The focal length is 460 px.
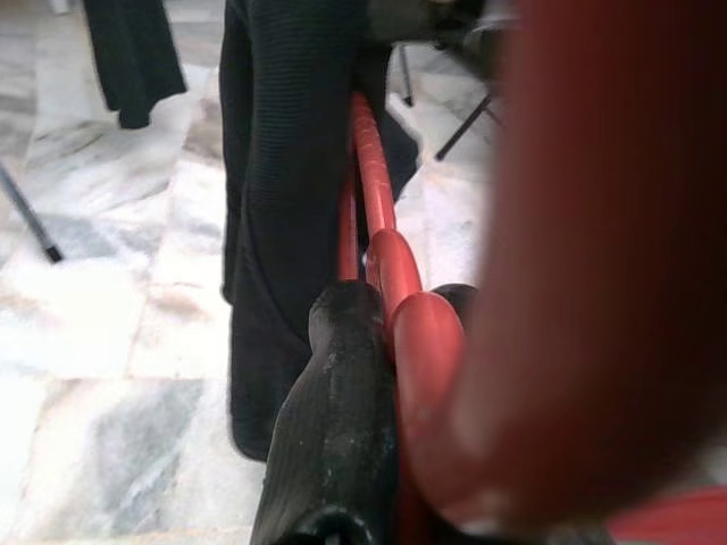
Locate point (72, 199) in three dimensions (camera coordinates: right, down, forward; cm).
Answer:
(-61.7, -15.6, 94.6)

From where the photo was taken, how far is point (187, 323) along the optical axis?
2.795 feet

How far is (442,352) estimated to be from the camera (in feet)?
0.244

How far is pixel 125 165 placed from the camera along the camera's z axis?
3.362 ft

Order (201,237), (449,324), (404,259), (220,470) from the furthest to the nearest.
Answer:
(201,237) → (220,470) → (404,259) → (449,324)

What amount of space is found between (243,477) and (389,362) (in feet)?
2.464

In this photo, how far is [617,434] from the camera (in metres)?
0.057

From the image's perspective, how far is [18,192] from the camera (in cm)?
78.4

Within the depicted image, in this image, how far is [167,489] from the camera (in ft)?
2.285

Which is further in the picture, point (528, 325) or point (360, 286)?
point (360, 286)

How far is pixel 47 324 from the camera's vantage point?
0.799m

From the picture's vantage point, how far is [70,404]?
735 millimetres

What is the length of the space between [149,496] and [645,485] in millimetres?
787

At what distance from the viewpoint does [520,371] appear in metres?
0.060

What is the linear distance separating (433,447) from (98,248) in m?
0.994

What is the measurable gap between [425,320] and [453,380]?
1.0cm

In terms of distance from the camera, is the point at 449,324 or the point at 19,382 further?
the point at 19,382

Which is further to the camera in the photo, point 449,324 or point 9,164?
point 9,164

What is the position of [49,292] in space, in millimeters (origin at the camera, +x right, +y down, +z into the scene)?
(-582, 31, 830)

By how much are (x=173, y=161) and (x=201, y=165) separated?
2.48 inches

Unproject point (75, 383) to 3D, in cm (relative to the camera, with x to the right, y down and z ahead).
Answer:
(-48.6, 17.8, 75.5)

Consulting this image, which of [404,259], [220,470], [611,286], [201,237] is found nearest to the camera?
[611,286]

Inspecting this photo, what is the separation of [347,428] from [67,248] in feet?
3.302
